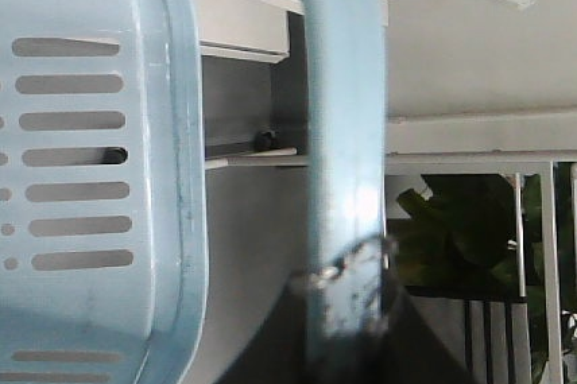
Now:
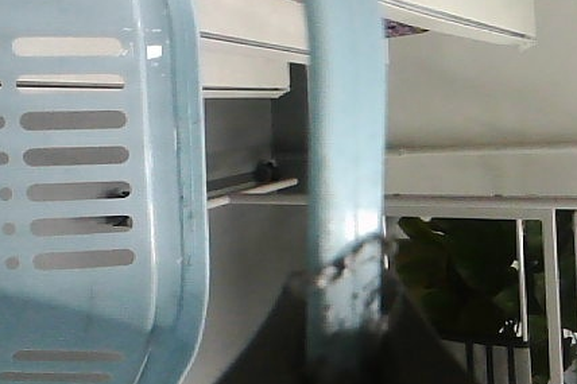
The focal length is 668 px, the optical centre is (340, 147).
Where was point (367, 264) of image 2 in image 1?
moved
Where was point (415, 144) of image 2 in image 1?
[415, 113]
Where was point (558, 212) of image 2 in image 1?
[557, 165]
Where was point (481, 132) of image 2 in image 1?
[480, 98]
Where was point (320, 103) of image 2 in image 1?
moved
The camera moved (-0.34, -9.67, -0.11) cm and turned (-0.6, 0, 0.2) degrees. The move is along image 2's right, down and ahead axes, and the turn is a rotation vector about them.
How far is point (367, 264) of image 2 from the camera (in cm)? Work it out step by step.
Match in image 1: it moved, so can't triangulate
Estimated depth ≈ 9.5 cm
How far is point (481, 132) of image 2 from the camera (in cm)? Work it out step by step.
Match in image 1: (480, 98)
Lens distortion: small
Corrected for the turn = (480, 98) rotated by (0.6, 0, -0.2) degrees = (480, 90)
Parallax in y = 90 − 132 = -42 px
Pixels from centre = 90 − 147 = -57 px
Depth = (focal length × move down − pixels from centre × move ahead) / parallax = (668 × (-9.67) − (-57) × (-0.11)) / (-42) = (-6459.56 − 6.27) / (-42) = -6465.83 / (-42) = 153.9 cm
